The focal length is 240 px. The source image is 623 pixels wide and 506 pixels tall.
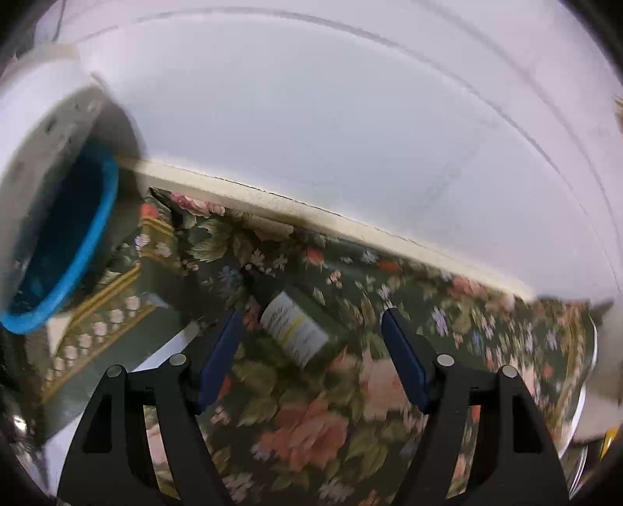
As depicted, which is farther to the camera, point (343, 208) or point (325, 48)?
point (343, 208)

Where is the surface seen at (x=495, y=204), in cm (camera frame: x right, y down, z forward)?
(10.9, -2.8, 11.0)

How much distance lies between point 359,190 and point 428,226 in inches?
2.04

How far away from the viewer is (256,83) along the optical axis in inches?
3.37

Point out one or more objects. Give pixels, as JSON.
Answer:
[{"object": "small dark glass bottle", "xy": [290, 325]}, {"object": "round plastic basin", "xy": [62, 249]}]

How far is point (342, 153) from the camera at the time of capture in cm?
11.2

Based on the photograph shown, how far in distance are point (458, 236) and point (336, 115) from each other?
0.361ft

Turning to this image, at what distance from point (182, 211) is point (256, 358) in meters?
0.117

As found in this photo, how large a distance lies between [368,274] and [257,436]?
0.487 ft

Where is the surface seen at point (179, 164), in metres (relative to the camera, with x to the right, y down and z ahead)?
(-0.088, -0.058, 0.134)

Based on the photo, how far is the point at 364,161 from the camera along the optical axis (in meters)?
0.112

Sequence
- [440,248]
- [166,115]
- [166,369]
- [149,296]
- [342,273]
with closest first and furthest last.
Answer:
[166,369] < [166,115] < [149,296] < [440,248] < [342,273]

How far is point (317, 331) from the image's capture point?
131 millimetres

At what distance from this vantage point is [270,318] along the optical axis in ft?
0.484

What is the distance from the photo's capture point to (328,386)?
5.90 inches

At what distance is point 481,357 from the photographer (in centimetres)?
19.0

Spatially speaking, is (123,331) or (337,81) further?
(123,331)

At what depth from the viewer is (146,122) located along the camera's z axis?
0.346ft
